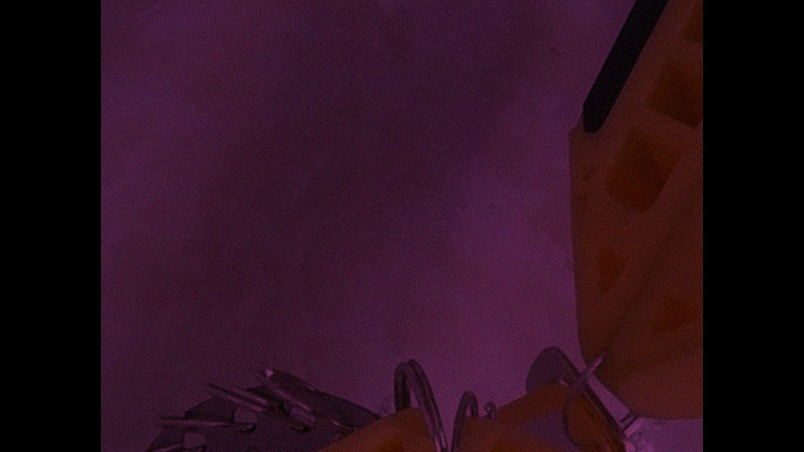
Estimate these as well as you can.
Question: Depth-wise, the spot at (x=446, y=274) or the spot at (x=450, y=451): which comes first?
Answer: the spot at (x=450, y=451)

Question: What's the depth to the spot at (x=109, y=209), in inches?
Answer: around 8 inches

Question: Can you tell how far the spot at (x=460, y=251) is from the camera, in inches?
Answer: around 9 inches

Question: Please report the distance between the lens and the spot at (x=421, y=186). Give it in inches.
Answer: around 9 inches

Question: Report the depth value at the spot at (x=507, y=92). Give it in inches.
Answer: around 10 inches

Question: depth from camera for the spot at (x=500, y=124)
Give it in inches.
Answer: around 10 inches

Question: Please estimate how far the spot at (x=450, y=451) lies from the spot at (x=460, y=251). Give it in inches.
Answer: around 6 inches

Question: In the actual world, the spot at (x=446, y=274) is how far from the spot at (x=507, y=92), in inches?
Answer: around 3 inches

